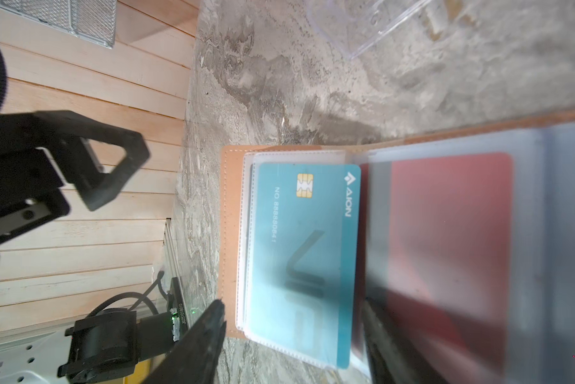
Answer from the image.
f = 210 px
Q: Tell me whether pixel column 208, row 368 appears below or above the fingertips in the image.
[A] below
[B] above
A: A
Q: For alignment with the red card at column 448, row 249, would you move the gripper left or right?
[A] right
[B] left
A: A
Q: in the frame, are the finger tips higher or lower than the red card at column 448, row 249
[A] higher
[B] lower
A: B
